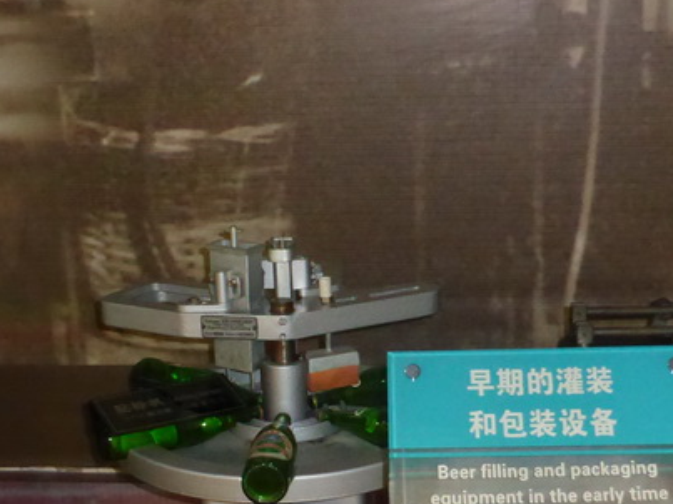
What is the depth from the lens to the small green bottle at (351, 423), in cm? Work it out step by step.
Edge pixels: (320, 410), (387, 441)
Real size across the line of sight ≈ 15.0 cm
Size in the image = √((387 − 320)² + (441 − 410)²) = 74 px
Focal length ≈ 1170 px
Distance from the camera = focal length × real size ÷ size in the image = 1170 × 15.0 ÷ 74 = 237.2 cm
